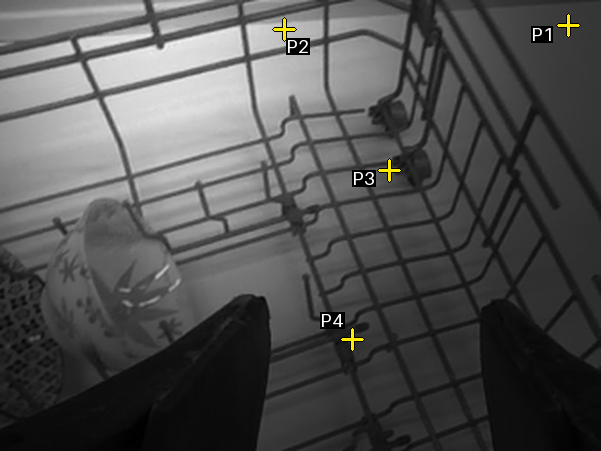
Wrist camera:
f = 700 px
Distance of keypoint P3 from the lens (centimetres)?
About 57.4 centimetres.

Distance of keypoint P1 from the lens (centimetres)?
About 66.6 centimetres.

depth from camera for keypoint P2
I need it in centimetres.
About 65.7 centimetres.

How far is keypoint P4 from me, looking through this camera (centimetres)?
About 50.8 centimetres.

